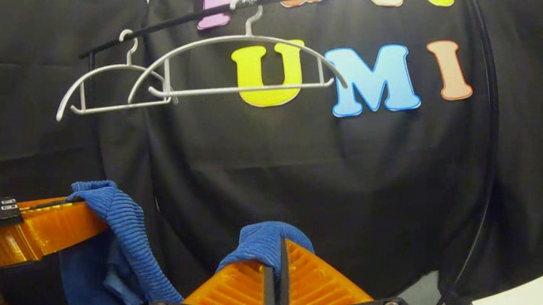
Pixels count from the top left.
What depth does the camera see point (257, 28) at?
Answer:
0.98m.
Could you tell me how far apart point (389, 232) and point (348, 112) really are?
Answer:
0.58m.
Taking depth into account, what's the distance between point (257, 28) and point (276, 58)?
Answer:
0.18m.
